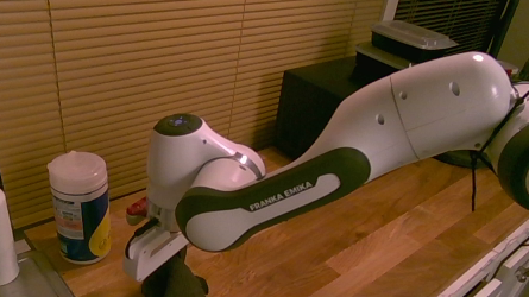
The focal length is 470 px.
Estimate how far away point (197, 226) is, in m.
0.616
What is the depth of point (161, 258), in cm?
79.3
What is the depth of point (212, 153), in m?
0.682
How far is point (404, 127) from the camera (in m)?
0.557
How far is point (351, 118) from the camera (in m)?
0.560
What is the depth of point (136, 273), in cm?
76.1
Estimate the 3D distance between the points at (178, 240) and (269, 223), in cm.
25.1
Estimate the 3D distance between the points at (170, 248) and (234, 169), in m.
0.217
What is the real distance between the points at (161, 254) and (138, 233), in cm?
7.7
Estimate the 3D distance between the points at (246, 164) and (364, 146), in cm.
18.1
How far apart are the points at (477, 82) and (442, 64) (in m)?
0.043
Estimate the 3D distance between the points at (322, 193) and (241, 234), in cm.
11.9
